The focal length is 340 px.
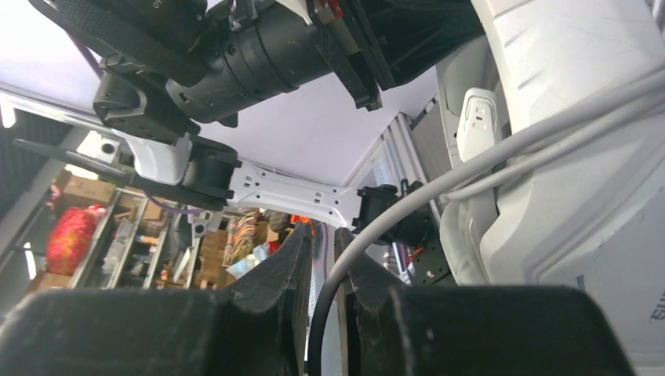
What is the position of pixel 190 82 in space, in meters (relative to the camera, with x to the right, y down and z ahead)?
(-0.088, -0.070, 0.216)

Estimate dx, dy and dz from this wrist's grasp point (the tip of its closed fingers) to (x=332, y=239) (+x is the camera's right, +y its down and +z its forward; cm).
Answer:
(1.3, 10.9, 76.3)

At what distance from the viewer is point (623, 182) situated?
0.09m

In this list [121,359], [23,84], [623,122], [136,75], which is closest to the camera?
[121,359]

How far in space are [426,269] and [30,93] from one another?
842 millimetres

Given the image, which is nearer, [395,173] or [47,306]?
[47,306]

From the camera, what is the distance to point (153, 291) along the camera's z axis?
3.5 cm

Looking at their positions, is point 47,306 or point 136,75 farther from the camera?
point 136,75

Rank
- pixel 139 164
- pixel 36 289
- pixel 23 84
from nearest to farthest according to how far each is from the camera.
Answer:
pixel 139 164 < pixel 23 84 < pixel 36 289

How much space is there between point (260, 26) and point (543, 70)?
0.467ft

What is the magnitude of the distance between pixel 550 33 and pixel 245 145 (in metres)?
0.78

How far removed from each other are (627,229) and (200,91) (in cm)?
22.4

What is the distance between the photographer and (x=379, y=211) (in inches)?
20.11

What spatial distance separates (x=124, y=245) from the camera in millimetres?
3503

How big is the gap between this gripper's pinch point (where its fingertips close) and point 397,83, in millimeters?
116

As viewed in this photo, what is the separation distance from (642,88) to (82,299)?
121mm

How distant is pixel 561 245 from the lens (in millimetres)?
102

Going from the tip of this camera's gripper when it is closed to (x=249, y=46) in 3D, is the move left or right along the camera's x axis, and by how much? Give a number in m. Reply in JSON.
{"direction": "left", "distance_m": 0.041}

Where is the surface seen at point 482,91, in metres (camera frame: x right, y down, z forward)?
(0.107, -0.070, 0.233)

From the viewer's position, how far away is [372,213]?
1.680ft

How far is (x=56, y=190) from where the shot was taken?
3.49 meters

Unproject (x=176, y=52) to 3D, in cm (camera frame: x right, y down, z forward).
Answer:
(-9.0, -8.3, 20.0)

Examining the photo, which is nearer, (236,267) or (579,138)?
(579,138)

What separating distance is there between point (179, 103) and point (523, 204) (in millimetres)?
219

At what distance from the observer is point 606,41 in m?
0.09

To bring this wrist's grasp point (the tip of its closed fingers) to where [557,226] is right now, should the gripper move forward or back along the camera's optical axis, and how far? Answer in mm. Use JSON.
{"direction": "back", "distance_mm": 50}

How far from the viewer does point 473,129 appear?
0.24m
